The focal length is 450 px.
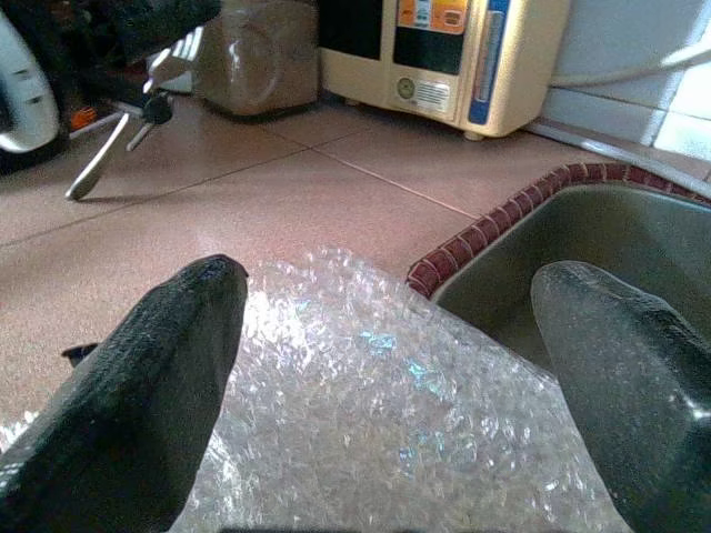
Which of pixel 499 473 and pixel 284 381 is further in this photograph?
pixel 284 381

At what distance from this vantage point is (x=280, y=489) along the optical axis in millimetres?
132

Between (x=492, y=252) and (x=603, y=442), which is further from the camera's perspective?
(x=492, y=252)

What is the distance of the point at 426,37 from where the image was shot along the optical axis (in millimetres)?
386

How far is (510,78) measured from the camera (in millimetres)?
363

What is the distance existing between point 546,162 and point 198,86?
358 millimetres

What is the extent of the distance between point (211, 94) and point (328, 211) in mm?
233

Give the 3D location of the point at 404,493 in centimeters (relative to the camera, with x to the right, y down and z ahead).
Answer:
(1.4, 6.9, 12.9)

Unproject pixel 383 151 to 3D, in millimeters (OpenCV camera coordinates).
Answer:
(26, -96, 405)

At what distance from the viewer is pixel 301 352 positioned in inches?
6.41

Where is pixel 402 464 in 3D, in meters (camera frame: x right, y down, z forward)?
(0.014, 0.063, 0.134)

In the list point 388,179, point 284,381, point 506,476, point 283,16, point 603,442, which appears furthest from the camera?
point 283,16

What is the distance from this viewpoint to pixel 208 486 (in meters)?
0.133

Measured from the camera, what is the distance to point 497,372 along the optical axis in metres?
0.151

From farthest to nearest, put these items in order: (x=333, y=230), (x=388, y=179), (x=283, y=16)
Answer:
(x=283, y=16) > (x=388, y=179) > (x=333, y=230)

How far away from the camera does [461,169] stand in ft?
1.247

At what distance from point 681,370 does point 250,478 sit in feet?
0.388

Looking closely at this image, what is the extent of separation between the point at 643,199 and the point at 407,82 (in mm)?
237

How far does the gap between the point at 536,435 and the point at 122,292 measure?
211mm

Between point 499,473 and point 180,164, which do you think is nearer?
point 499,473

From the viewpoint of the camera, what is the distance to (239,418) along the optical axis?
0.486 feet

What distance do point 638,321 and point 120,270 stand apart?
25.7cm

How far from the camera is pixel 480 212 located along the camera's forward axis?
0.324 metres
